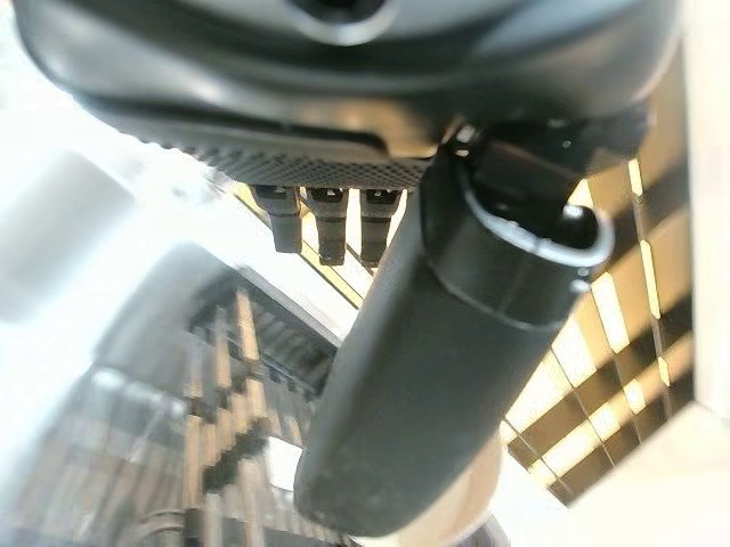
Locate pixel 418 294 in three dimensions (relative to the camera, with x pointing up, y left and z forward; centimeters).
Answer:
(-0.1, -0.7, 6.1)

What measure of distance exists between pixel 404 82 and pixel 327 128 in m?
0.015

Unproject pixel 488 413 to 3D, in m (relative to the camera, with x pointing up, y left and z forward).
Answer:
(-0.026, -0.023, 0.073)

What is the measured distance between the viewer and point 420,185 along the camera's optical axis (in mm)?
61

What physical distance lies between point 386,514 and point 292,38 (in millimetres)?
106

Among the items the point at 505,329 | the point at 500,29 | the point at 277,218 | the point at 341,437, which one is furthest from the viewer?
the point at 277,218

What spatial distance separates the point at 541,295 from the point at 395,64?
4.0cm

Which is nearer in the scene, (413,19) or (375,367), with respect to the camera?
(413,19)

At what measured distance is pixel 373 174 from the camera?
0.073 metres

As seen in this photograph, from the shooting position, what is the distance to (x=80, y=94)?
4.9cm

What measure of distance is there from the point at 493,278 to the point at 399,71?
3.2 centimetres

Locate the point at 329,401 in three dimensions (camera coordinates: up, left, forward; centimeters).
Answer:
(-2.9, 1.3, 8.9)

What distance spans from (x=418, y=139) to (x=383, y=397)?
0.051 meters

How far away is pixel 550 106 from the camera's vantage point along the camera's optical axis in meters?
0.047

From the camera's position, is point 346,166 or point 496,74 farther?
point 346,166

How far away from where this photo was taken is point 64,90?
0.050 metres

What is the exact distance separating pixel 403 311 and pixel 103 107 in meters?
0.055

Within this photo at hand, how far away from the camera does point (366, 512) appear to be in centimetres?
9.5

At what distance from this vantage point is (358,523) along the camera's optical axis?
3.87 inches

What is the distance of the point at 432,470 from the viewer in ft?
0.275

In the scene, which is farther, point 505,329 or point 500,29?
point 505,329

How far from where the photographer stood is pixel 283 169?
0.073 m

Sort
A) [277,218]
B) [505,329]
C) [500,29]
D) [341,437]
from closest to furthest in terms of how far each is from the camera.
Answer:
[500,29] → [505,329] → [341,437] → [277,218]
